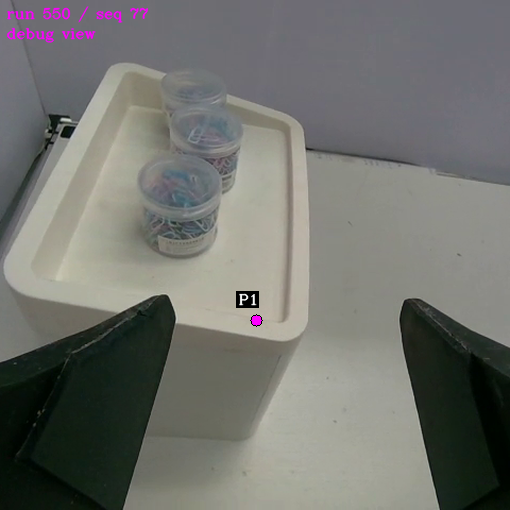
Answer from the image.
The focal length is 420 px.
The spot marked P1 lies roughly 15.1 centimetres from the fingertips.
